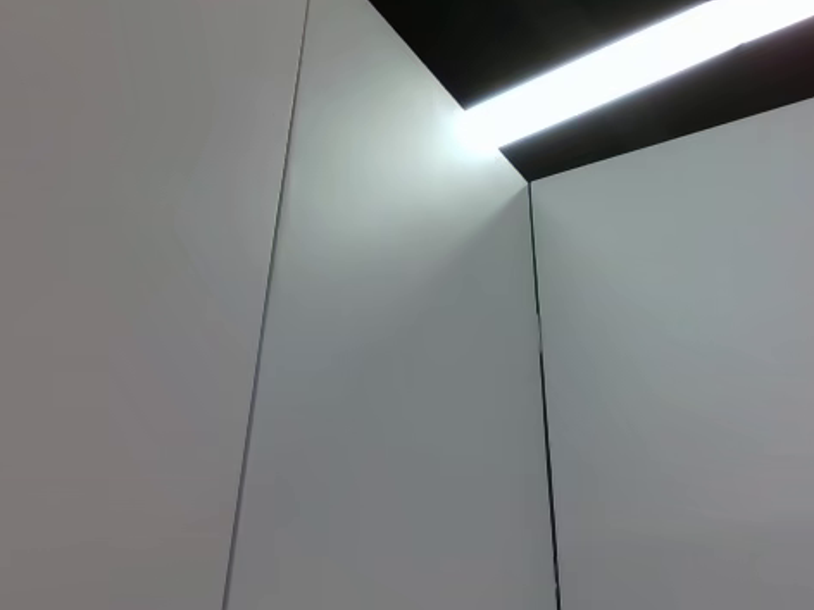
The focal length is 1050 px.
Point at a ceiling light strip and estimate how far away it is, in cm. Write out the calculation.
Pixel: (675, 43)
Opposite edges: (664, 19), (686, 70)
Size in pixels = √((686 − 664)² + (70 − 19)²) = 56 px
Physical size ≈ 14.8 cm
Depth = focal length × physical size ÷ size in pixels = 1050 × 14.8 ÷ 56 = 277.5 cm
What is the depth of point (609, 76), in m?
2.92
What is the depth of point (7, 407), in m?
0.48
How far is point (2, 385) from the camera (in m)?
0.48
